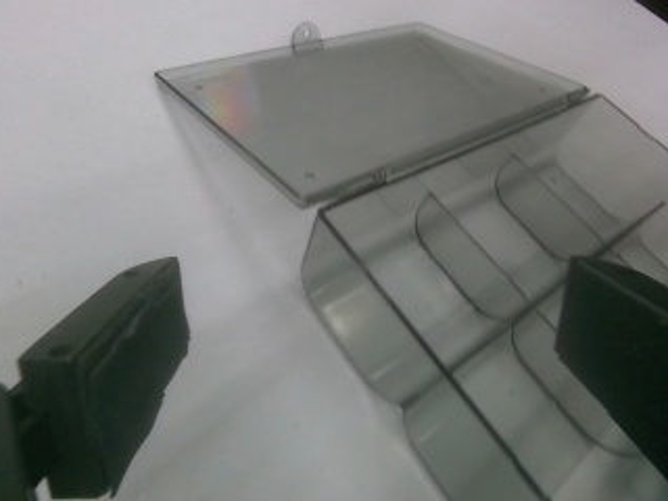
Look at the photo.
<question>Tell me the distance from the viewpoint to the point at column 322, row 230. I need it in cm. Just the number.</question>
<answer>14.1</answer>
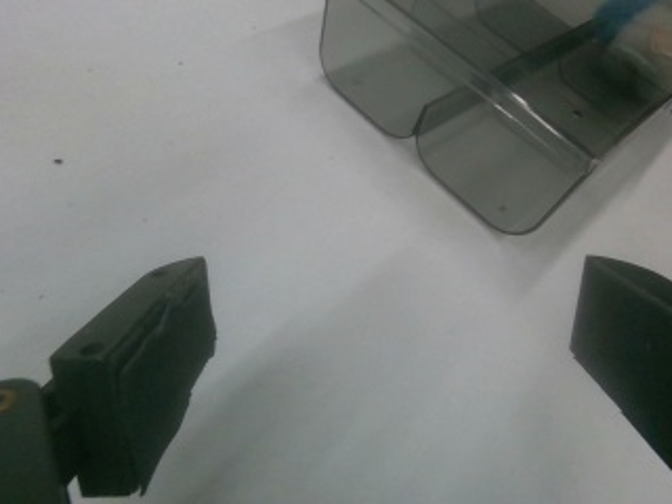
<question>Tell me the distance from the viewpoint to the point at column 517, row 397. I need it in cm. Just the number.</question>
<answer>14.2</answer>
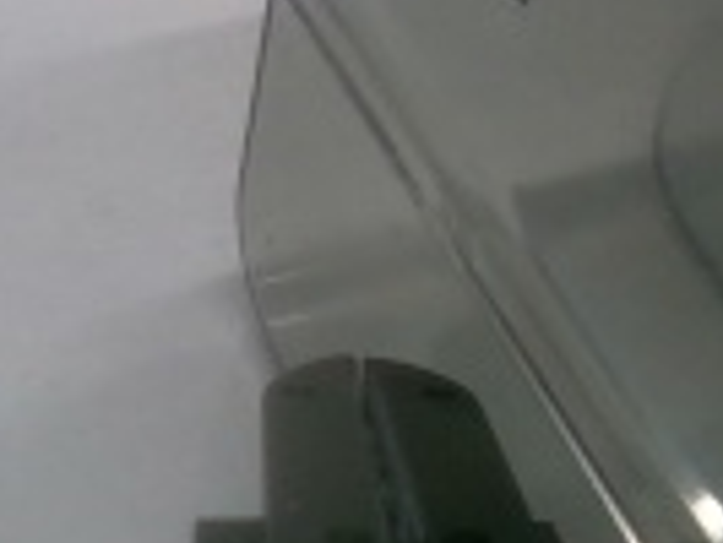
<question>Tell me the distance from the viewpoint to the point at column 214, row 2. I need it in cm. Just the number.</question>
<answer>17.5</answer>
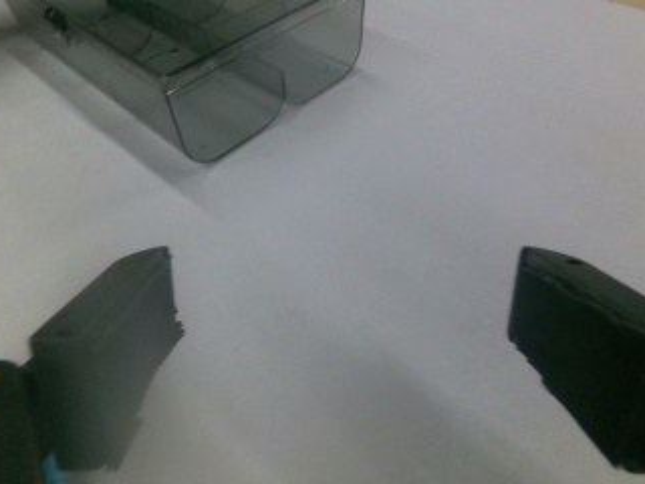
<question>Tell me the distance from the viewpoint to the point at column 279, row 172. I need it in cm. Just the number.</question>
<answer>20.1</answer>
